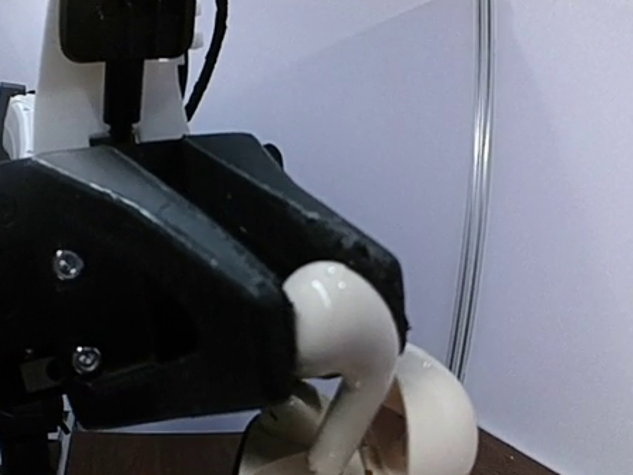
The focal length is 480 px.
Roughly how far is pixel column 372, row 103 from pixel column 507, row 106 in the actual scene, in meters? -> I'd say 0.282 meters.
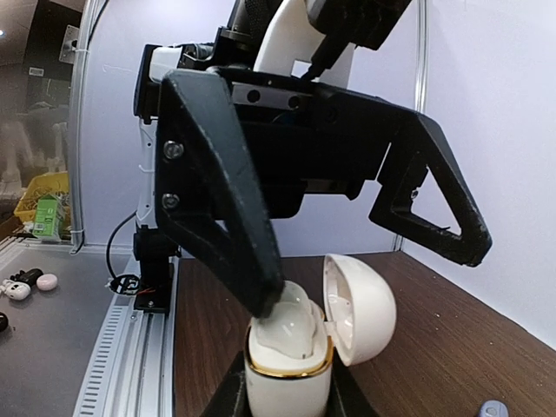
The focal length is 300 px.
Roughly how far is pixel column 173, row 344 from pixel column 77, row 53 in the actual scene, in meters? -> I'd say 0.721 meters.
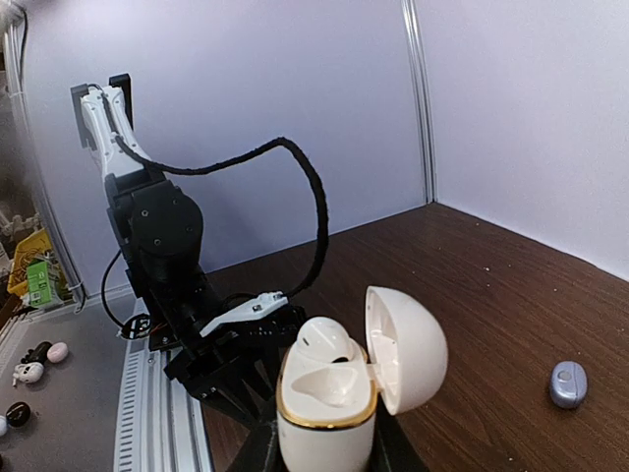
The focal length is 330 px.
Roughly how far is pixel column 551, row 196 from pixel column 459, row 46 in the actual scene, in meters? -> I'd say 0.421 meters.
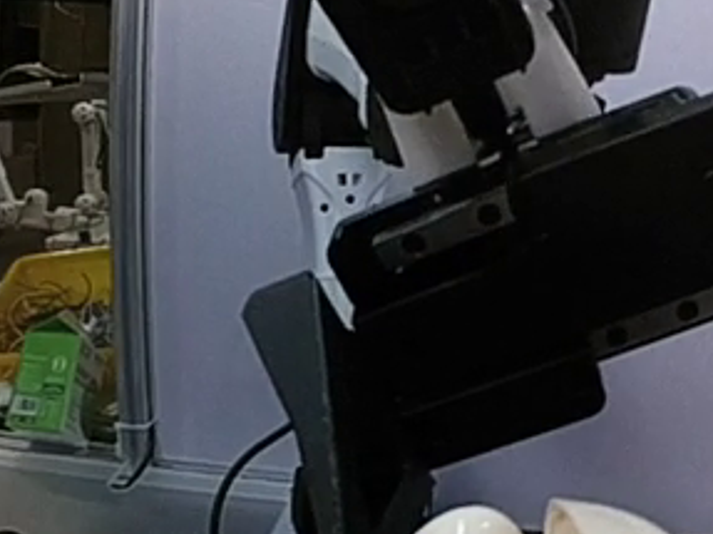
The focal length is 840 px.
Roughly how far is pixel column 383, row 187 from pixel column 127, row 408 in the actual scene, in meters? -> I'd say 0.397 meters.
